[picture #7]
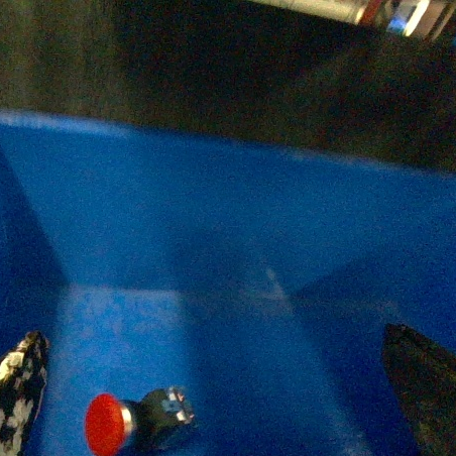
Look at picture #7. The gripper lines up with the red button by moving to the left.
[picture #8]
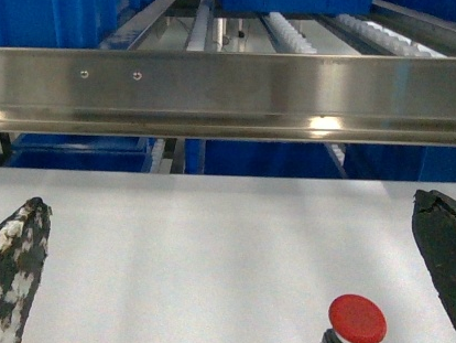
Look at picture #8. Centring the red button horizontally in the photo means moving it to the left.
